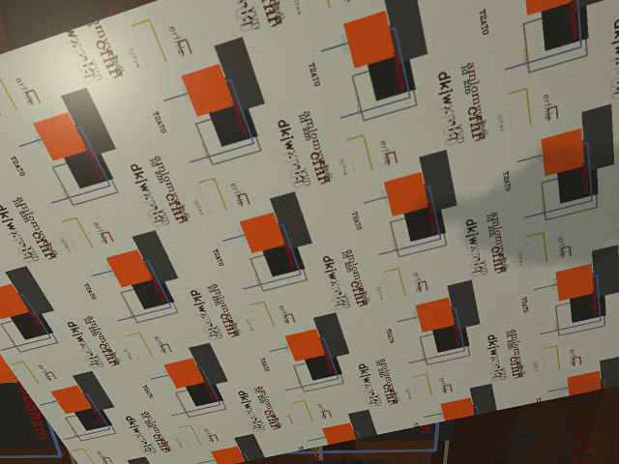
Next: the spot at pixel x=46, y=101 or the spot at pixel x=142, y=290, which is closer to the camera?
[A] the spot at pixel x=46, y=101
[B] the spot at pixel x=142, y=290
[A]
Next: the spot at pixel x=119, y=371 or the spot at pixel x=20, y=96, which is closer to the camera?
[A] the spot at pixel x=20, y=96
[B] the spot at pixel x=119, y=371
[A]
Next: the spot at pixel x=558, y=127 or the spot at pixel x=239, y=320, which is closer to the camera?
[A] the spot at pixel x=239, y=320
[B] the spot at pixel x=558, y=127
[B]
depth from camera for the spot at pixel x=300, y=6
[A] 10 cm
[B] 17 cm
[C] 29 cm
[B]
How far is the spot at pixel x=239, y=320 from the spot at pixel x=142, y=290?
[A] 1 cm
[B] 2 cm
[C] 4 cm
[C]
